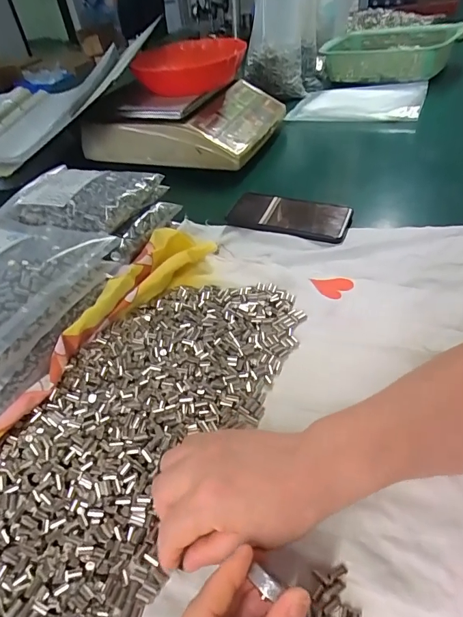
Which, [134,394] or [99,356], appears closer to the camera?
[134,394]

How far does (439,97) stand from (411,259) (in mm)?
603

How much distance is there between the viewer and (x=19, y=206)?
48.8 centimetres

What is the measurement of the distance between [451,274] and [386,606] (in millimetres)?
329

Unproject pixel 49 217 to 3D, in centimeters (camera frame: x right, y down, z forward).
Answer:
(-21.1, -10.6, 47.1)

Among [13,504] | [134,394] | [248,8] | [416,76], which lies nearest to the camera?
[13,504]

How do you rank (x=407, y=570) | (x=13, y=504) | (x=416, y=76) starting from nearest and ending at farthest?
1. (x=407, y=570)
2. (x=13, y=504)
3. (x=416, y=76)

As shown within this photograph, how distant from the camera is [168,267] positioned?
474mm

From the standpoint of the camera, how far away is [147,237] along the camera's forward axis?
509 mm

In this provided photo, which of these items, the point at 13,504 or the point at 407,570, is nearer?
the point at 407,570

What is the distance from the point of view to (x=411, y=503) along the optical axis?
0.279 meters

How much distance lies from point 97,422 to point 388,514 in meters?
0.230

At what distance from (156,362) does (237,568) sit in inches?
7.90

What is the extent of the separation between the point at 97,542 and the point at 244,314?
241 mm

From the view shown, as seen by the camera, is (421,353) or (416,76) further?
(416,76)

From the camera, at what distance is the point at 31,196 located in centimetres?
49.1

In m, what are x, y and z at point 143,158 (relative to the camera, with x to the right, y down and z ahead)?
(-0.163, -0.276, 0.749)

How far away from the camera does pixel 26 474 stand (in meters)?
0.300

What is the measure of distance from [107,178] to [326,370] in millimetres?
354

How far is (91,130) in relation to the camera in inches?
29.29

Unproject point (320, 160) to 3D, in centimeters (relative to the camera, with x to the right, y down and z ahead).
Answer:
(17.9, -29.8, 81.4)

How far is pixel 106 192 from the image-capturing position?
48.4 centimetres

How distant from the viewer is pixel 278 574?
0.835 feet
